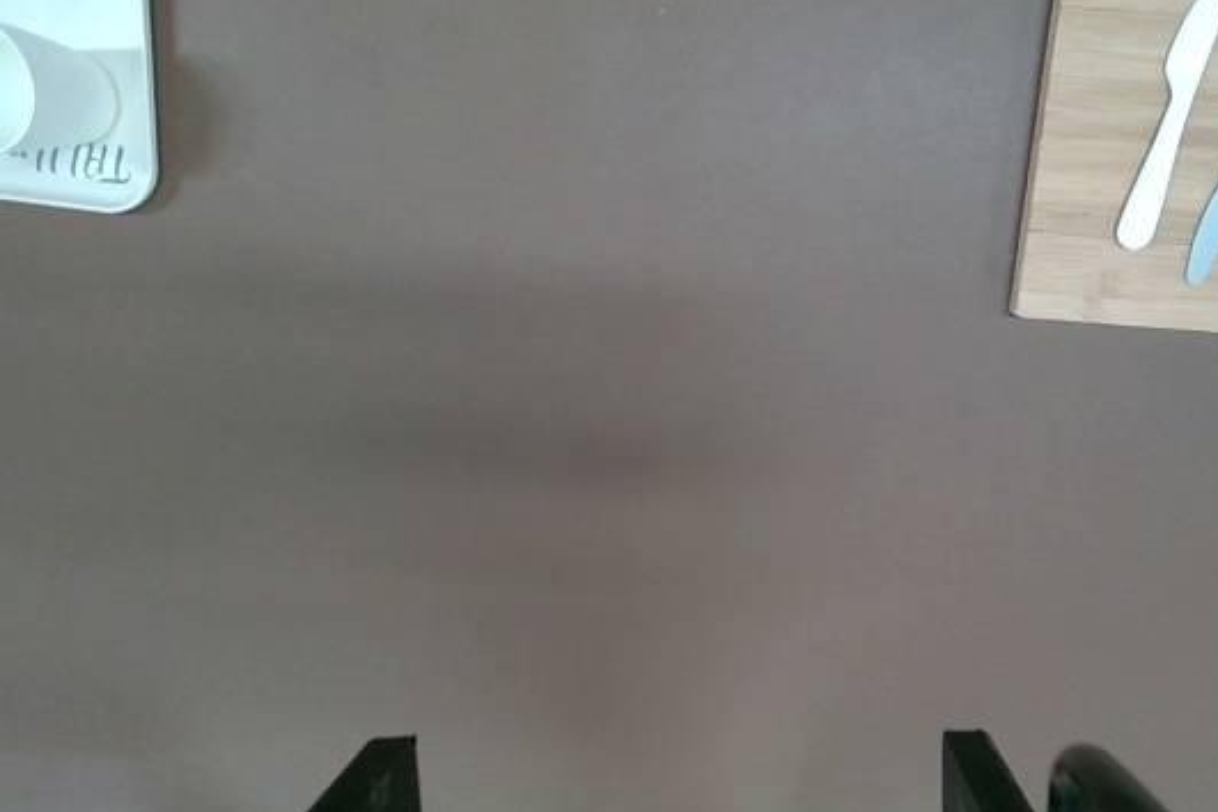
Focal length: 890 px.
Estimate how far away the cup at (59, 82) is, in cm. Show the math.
True size ≈ 6.1 cm
Endpoints: (59, 44), (59, 143)
Size in the image = 143 - 44 = 99 px
Depth = focal length × true size / size in the image = 890 × 6.1 / 99 = 54.8 cm
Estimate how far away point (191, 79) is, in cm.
56.1
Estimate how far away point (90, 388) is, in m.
0.616
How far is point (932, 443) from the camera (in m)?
0.609
